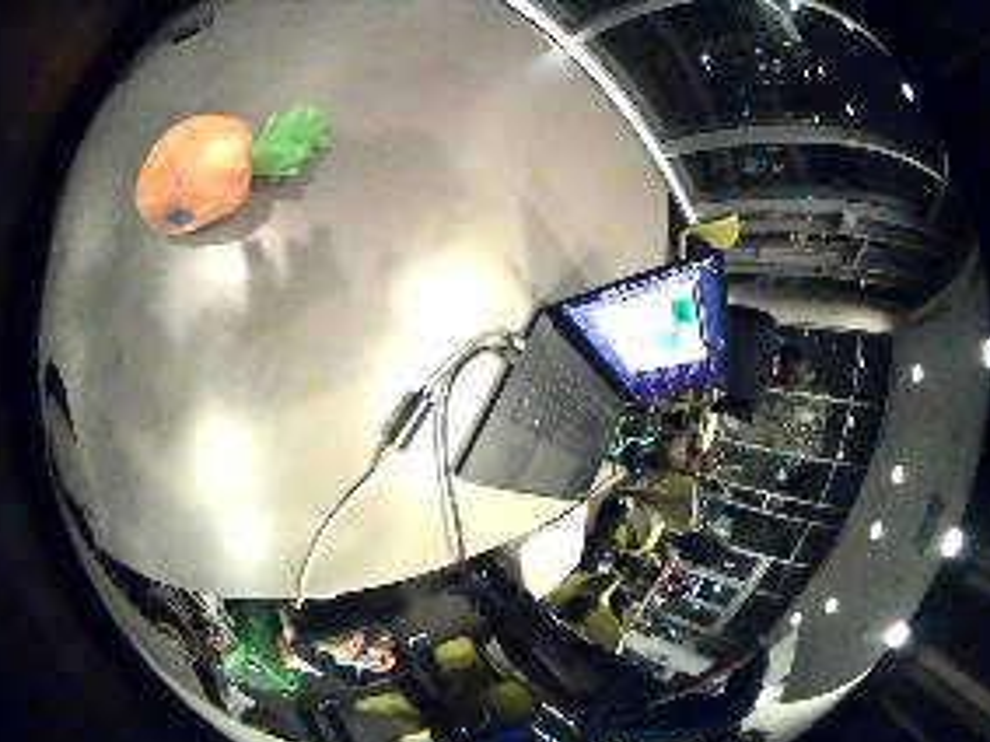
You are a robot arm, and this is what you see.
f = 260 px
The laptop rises 21 centimetres from the table.
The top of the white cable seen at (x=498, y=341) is 2 centimetres above the table.
